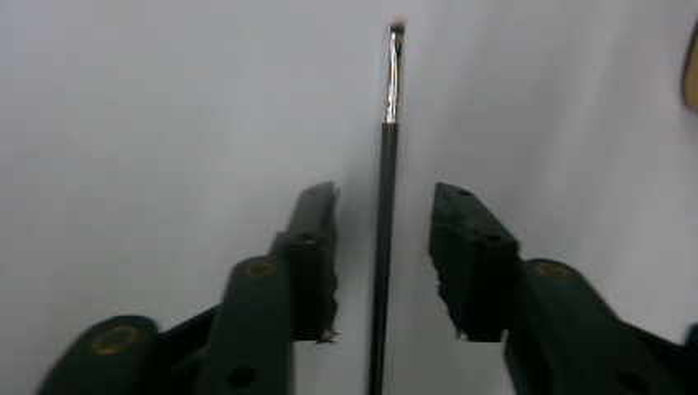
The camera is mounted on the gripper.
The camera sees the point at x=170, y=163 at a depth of 12.8 cm.
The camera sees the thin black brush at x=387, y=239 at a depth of 13.9 cm.
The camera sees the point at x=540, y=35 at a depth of 13.2 cm.
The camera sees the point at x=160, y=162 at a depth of 12.7 cm.
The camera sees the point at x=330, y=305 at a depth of 8.3 cm.
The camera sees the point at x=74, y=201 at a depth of 12.7 cm.
